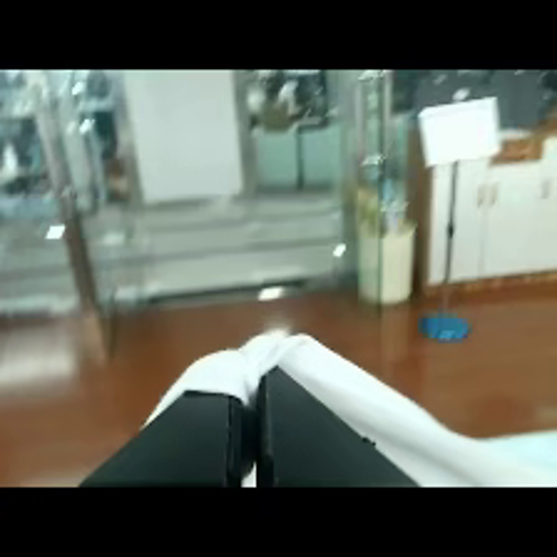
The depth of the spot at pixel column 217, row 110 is 2.45 meters.
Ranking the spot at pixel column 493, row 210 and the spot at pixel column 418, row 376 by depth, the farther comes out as the spot at pixel column 493, row 210.
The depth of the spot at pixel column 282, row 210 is 2.70 meters.
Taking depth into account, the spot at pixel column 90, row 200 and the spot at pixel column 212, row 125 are 0.60 meters apart.
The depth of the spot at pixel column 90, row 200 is 2.52 meters.
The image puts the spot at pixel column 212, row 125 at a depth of 2.47 meters.
